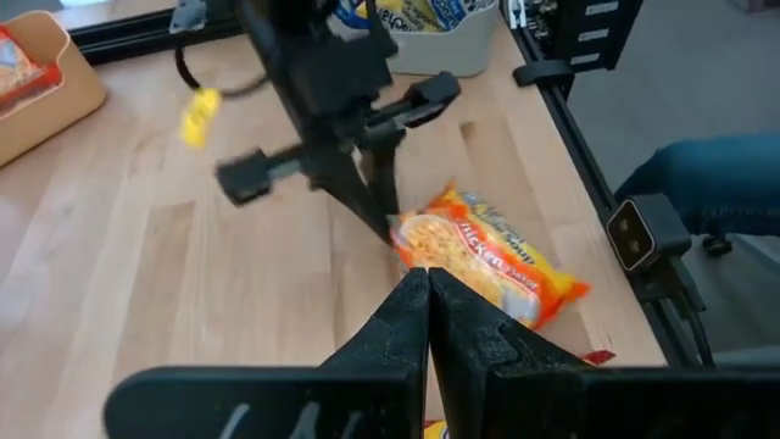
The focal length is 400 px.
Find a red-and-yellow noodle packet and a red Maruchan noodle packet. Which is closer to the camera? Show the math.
Red-and-yellow noodle packet: at (456, 237), depth ~ 29.3 cm
Red Maruchan noodle packet: at (28, 78), depth ~ 47.0 cm
Comparison: 29.3 < 47.0
Closer: red-and-yellow noodle packet
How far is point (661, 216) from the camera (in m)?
0.267
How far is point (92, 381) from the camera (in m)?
0.318
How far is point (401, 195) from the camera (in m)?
0.370
